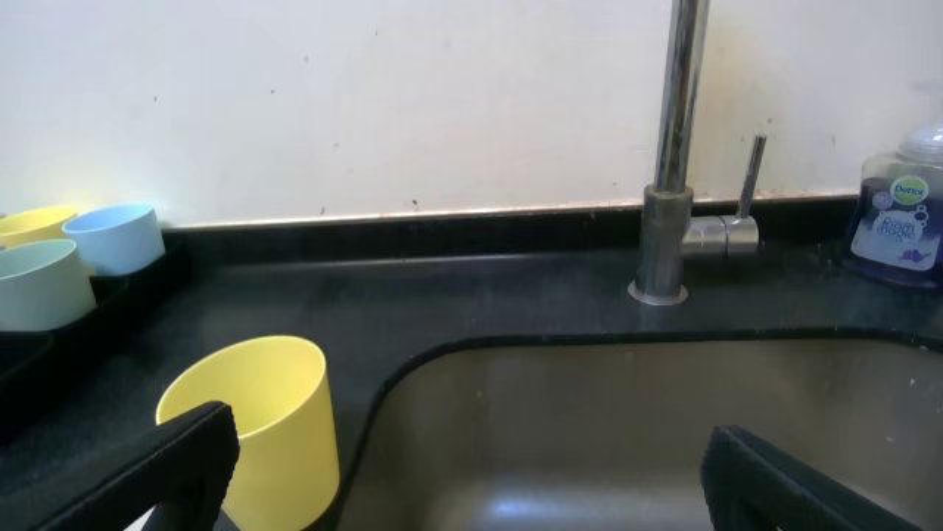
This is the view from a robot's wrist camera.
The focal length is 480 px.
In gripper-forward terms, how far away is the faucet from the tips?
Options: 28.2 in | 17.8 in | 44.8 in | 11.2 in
11.2 in
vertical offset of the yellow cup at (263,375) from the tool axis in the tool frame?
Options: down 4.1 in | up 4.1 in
down 4.1 in
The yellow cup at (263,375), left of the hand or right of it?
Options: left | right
left
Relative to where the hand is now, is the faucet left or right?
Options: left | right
right
